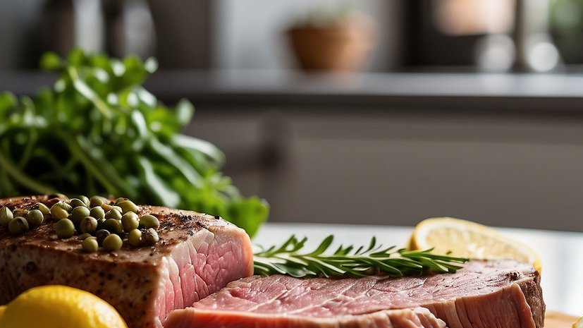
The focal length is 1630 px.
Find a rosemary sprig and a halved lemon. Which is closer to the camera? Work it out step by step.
Rosemary sprig: pixel (349, 260), depth ~ 92.9 cm
Halved lemon: pixel (469, 242), depth ~ 105.2 cm
Comparison: 92.9 < 105.2
Closer: rosemary sprig
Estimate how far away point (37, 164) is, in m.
1.187
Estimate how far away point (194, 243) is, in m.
0.881
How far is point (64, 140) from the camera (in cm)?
116.5
